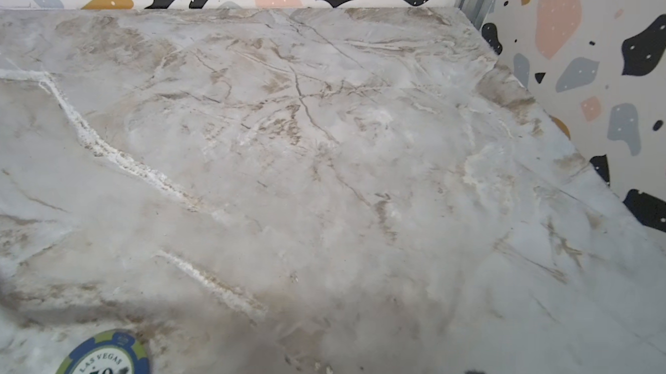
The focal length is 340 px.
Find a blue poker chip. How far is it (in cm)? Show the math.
Pixel: (109, 353)
Opposite edges: (63, 360), (149, 373)
Apparent span = √((149 - 63)² + (373 - 360)²) = 87 px
Real span ≈ 3.9 cm
Distance = focal length × real span / apparent span = 340 × 3.9 / 87 = 15.2 cm
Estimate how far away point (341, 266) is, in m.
0.185
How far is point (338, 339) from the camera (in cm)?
16.2
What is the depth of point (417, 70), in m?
0.304
